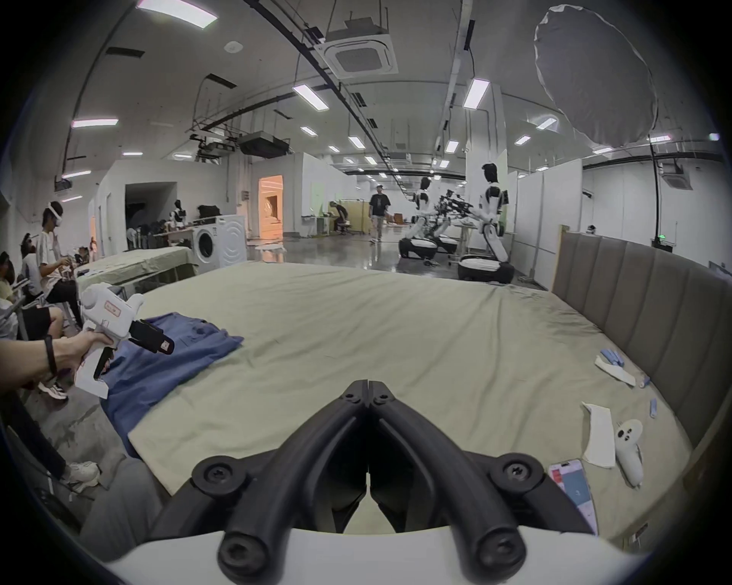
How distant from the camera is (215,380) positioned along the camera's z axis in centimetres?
31.7

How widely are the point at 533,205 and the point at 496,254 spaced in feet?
4.966

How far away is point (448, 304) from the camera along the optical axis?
2.394 feet

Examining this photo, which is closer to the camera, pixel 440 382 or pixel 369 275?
pixel 440 382

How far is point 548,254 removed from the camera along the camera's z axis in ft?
7.569

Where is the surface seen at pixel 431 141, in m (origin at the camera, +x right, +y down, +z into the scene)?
(2.588, -6.004, 7.015)

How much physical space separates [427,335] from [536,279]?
326.4 centimetres

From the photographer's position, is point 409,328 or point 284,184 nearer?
point 409,328

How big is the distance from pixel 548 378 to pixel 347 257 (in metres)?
4.157

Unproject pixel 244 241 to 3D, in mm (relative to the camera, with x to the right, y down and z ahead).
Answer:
(-1790, -763, 2846)

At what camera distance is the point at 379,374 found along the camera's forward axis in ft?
1.246

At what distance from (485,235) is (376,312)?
2.335m

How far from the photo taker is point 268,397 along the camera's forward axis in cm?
30.5

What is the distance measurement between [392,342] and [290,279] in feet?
2.111

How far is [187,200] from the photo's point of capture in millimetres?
5081

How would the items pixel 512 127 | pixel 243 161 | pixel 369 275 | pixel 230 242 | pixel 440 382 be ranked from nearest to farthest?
pixel 440 382 < pixel 369 275 < pixel 230 242 < pixel 512 127 < pixel 243 161

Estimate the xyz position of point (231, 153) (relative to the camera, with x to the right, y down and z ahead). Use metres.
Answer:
(-4.908, -5.092, 5.876)

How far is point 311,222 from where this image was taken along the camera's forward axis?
756.3 cm

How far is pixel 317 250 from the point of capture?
5.196 metres

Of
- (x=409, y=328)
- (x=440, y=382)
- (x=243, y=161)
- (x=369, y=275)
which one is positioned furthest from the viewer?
(x=243, y=161)

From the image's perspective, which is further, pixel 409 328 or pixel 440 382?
pixel 409 328

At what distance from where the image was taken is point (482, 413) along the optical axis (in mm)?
279

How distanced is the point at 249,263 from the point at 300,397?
1.216m
